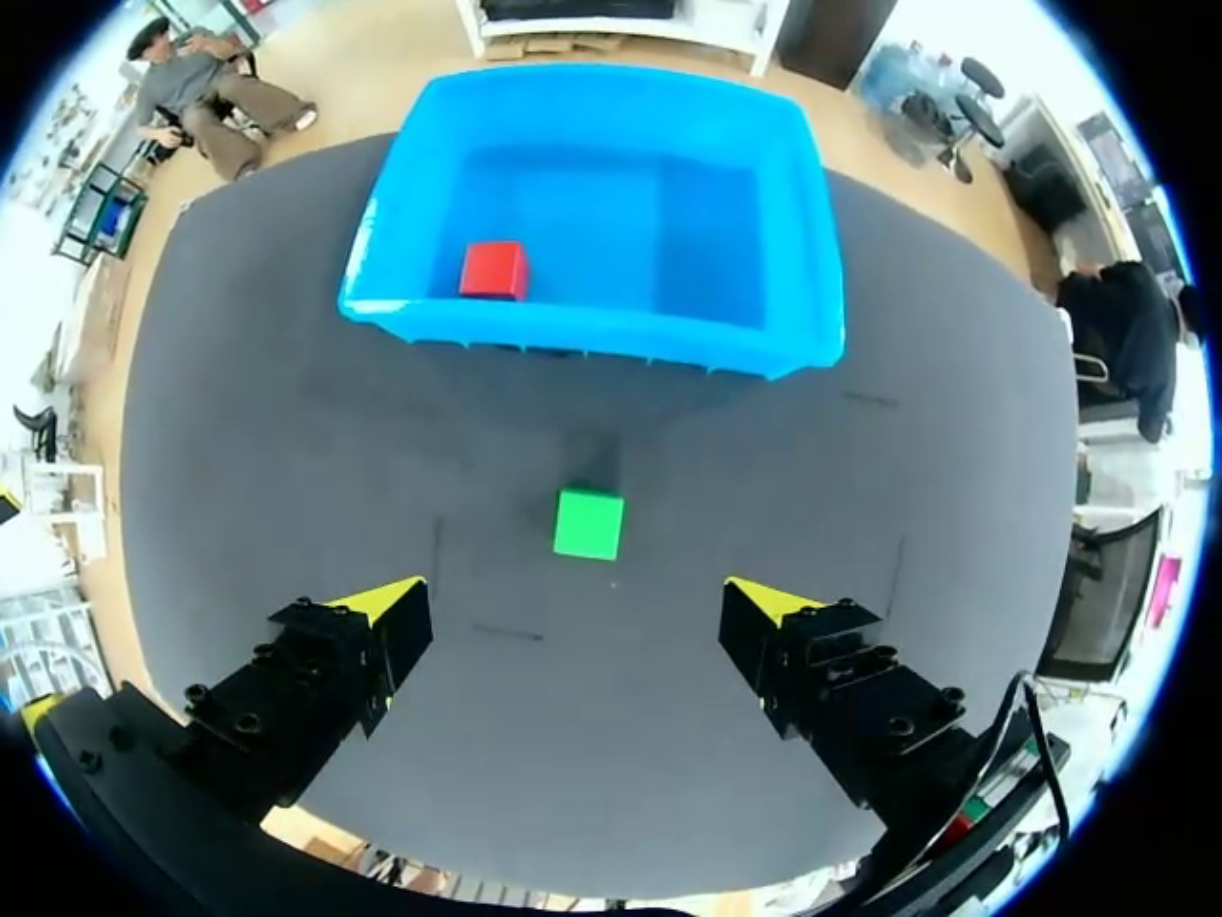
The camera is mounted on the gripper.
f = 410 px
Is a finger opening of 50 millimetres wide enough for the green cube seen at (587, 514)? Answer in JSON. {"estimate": true}
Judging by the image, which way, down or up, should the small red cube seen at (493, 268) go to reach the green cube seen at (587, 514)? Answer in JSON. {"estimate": "down"}
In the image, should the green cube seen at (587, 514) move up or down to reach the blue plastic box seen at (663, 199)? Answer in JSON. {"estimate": "up"}
